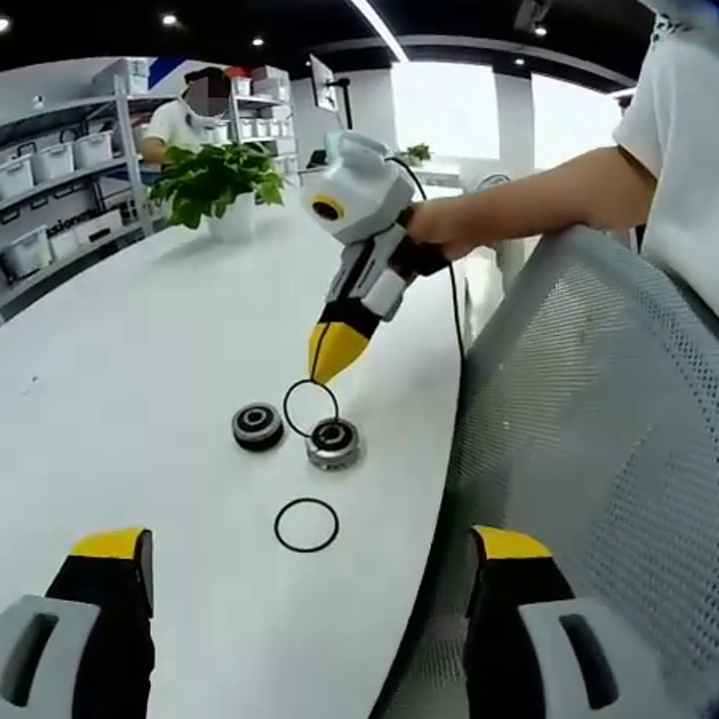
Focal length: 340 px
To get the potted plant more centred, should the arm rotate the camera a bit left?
Yes
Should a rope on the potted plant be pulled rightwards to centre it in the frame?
Yes
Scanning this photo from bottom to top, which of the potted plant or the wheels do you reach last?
The potted plant
